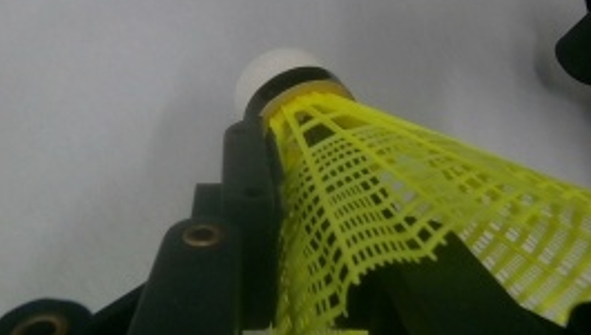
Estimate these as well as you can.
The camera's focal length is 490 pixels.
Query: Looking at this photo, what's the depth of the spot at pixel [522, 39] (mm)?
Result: 221 millimetres
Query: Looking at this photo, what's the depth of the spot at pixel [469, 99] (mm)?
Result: 189 millimetres
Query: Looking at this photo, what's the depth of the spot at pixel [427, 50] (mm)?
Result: 196 millimetres
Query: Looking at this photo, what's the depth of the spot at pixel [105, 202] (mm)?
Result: 121 millimetres
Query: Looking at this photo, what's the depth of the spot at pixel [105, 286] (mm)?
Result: 111 millimetres
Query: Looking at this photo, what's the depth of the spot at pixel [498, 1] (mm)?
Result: 230 millimetres
